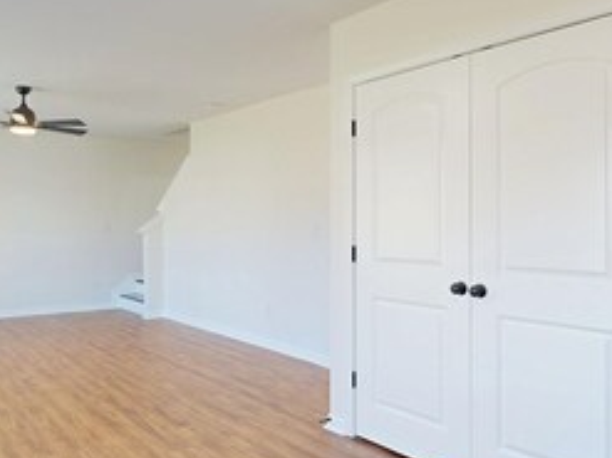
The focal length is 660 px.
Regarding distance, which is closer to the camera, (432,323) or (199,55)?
(432,323)

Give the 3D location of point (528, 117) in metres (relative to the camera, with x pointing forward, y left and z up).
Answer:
(2.91, -0.92, 0.47)

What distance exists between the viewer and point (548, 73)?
9.28 ft

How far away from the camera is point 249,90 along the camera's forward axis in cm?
583

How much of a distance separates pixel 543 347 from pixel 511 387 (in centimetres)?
25

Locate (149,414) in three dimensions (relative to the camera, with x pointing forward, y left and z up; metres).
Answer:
(4.15, 1.02, -1.19)

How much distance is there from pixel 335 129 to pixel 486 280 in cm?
131

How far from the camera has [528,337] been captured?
9.66 ft

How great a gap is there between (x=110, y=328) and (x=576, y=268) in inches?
223

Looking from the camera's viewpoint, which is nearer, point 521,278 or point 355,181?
point 521,278

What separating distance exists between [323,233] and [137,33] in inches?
97.3

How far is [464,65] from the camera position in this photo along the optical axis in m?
3.15

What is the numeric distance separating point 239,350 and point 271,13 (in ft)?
11.6

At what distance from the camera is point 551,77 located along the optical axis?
9.26 feet

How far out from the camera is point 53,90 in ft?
18.1

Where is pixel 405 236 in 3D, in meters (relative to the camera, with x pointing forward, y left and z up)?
(3.50, -0.49, -0.04)

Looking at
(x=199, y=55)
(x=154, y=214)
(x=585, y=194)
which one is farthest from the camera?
(x=154, y=214)

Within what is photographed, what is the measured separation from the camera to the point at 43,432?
12.3 feet

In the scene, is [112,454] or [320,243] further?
[320,243]

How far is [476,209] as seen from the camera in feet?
10.3

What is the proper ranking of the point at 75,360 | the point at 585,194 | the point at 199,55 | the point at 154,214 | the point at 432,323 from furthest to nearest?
the point at 154,214, the point at 75,360, the point at 199,55, the point at 432,323, the point at 585,194

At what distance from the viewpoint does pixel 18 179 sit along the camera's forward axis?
794 cm

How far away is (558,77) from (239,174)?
171 inches
